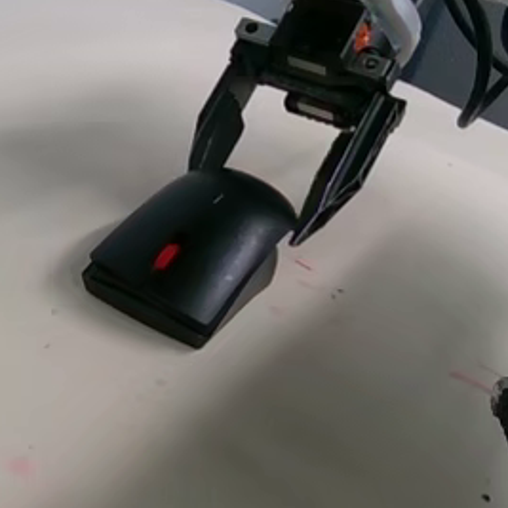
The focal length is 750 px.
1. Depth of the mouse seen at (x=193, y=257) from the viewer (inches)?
~11.7 in
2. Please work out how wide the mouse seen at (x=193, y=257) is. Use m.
~0.063 m
